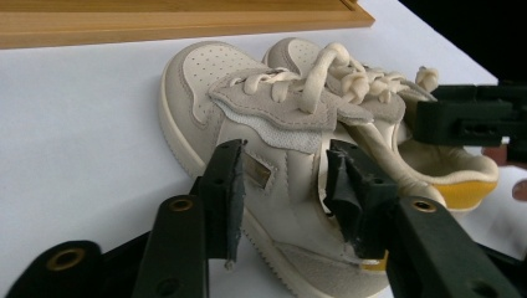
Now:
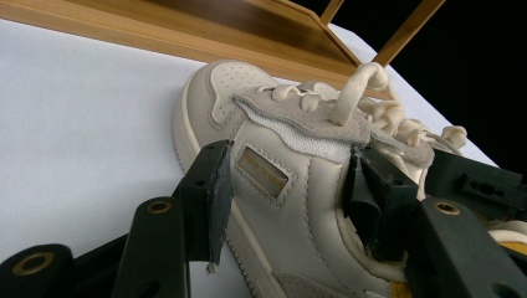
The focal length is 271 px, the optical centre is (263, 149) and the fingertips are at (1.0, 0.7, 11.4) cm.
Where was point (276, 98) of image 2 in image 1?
[248, 92]
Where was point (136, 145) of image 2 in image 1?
[132, 151]
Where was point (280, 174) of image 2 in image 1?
[263, 168]
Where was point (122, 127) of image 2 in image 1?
[114, 136]
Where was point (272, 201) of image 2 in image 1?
[261, 191]
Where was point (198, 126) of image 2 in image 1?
[183, 125]
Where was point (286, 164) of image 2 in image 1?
[267, 158]
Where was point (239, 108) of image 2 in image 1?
[216, 106]
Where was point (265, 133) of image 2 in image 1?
[244, 130]
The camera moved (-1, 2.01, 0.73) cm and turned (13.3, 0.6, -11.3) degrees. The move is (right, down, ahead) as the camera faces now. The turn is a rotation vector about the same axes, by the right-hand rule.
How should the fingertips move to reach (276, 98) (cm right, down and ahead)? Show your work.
Same point in image 1: (248, 92)
Lens distortion: small
With the camera's turn undone = (248, 92) rotated by (-13.3, -0.6, 11.3) degrees = (251, 153)
Shift in y = 153 − 98 = 55 px
Pixels from centre = 153 − 149 = 4 px
Depth = (focal length × move down − pixels from centre × move ahead) / shift = (271 × 2.01 − 4 × 0.73) / 55 = (544.71 − 2.92) / 55 = 541.79 / 55 = 9.9 cm
Right of the camera = (x − centre x) × depth / focal length = (276 − 263) × 9.9 / 271 = 0.5 cm
Down from the camera = (y − centre y) × depth / focal length = (98 − 149) × 9.9 / 271 = -1.9 cm
Offset = (right, down, depth) − fingertips = (0.5, -1.9, 9.9) − (1.0, 0.7, 11.4) = (-0.5, -2.6, -1.5) cm
If I closed now, would that point be between the fingertips? no
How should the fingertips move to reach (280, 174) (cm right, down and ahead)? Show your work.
Same point in image 1: (263, 168)
Lens distortion: small
With the camera's turn undone = (263, 168) rotated by (-13.3, -0.6, 11.3) degrees = (250, 232)
Shift in y = 232 − 174 = 58 px
Pixels from centre = 232 − 149 = 83 px
Depth = (focal length × move down − pixels from centre × move ahead) / shift = (271 × 2.01 − 83 × 0.73) / 58 = (544.71 − 60.59) / 58 = 484.12 / 58 = 8.3 cm
Right of the camera = (x − centre x) × depth / focal length = (280 − 263) × 8.3 / 271 = 0.5 cm
Down from the camera = (y − centre y) × depth / focal length = (174 − 149) × 8.3 / 271 = 0.8 cm
Offset = (right, down, depth) − fingertips = (0.5, 0.8, 8.3) − (1.0, 0.7, 11.4) = (-0.5, 0.1, -3.1) cm
If I closed now, would that point be between the fingertips? maybe
